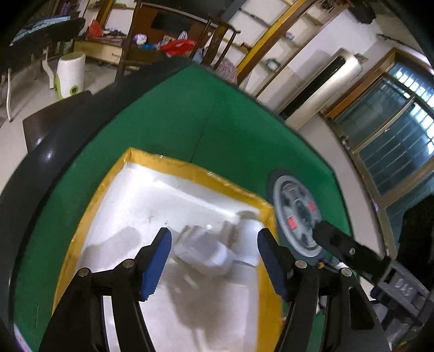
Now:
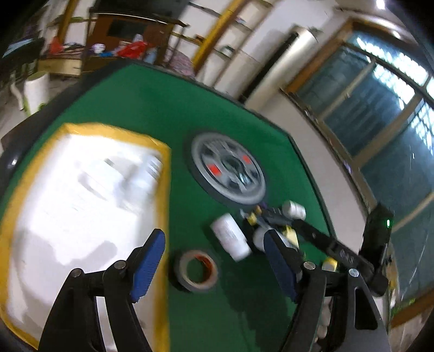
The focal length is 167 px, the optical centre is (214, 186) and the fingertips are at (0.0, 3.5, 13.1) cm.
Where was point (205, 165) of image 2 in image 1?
[285, 218]
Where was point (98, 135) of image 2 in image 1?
[177, 175]
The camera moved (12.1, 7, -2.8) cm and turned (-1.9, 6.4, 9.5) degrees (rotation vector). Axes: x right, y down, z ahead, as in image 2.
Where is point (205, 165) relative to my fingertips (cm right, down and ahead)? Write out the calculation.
In image 1: (285, 218)
Lens distortion: too large to triangulate
Depth ≈ 31.8 cm
Right of the camera ≈ -1.6 cm
Down from the camera ≈ -4.1 cm
Offset = (right, down, depth) - fingertips = (-1.6, -4.1, 31.8) - (0.0, 3.5, 13.1) = (-1.6, -7.6, 18.7) cm
If I closed now, would that point be between the fingertips? no
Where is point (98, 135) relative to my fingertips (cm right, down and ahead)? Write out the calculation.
In image 1: (177, 175)
Lens distortion: too large to triangulate
Depth ≈ 19.1 cm
Right of the camera ≈ -16.8 cm
Down from the camera ≈ -7.5 cm
Offset = (right, down, depth) - fingertips = (-16.8, -7.5, 19.1) - (0.0, 3.5, 13.1) = (-16.8, -11.0, 6.0) cm
If I closed now, would that point be between the fingertips? no
